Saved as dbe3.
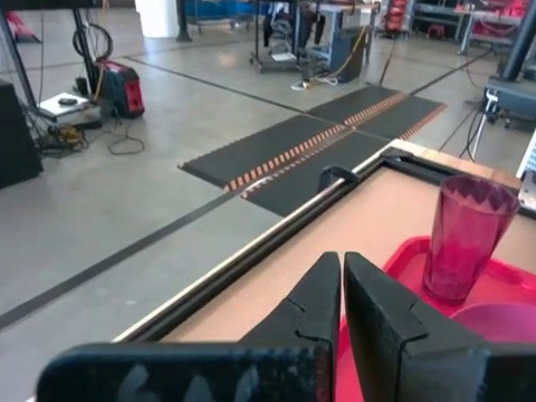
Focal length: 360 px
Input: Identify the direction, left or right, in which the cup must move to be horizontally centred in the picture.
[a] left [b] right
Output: [a]
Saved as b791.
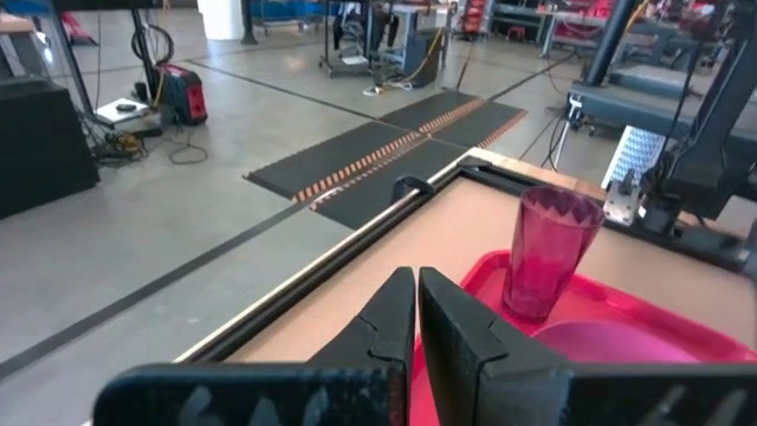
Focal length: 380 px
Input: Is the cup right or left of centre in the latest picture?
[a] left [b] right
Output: [b]
